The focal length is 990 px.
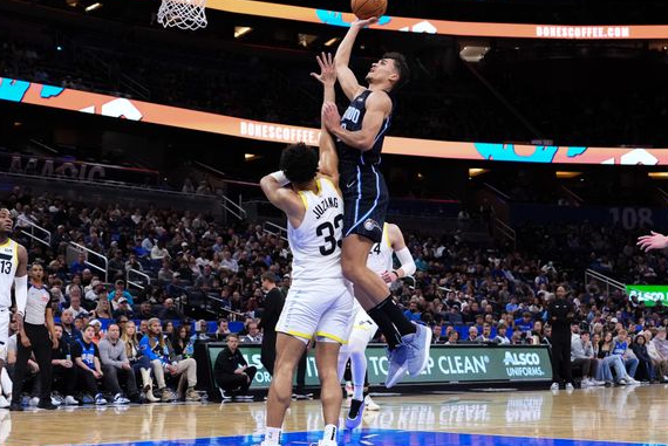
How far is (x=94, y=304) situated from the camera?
17.2 m

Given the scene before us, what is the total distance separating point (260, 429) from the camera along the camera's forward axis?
31.0 ft

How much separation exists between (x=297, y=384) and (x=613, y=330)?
9864 mm

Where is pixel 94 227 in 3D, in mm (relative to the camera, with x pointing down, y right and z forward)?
(106, -5439, 22597)

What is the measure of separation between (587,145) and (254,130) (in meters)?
13.4

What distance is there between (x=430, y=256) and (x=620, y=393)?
13.7m

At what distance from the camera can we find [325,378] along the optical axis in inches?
245

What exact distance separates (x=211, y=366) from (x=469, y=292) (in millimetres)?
12311

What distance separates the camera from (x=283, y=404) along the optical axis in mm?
5977

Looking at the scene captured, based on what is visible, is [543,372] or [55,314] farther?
[543,372]

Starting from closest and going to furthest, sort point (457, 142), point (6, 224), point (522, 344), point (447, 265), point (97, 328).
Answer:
point (6, 224), point (97, 328), point (522, 344), point (447, 265), point (457, 142)

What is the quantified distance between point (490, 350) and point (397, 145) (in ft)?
64.2

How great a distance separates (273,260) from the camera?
24.3 m

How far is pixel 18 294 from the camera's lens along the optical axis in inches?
327

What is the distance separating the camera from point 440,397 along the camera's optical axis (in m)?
15.4

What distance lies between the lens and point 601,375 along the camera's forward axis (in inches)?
807

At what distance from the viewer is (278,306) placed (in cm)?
1108

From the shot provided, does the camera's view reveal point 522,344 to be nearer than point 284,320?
No

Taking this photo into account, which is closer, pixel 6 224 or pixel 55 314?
pixel 6 224

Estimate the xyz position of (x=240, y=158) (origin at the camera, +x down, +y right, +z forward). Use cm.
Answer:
(-252, -364, 3889)

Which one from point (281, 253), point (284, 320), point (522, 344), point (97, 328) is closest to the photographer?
point (284, 320)

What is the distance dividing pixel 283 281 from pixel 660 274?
53.6ft

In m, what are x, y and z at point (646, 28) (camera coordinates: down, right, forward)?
(-7.70, 12.36, 39.13)
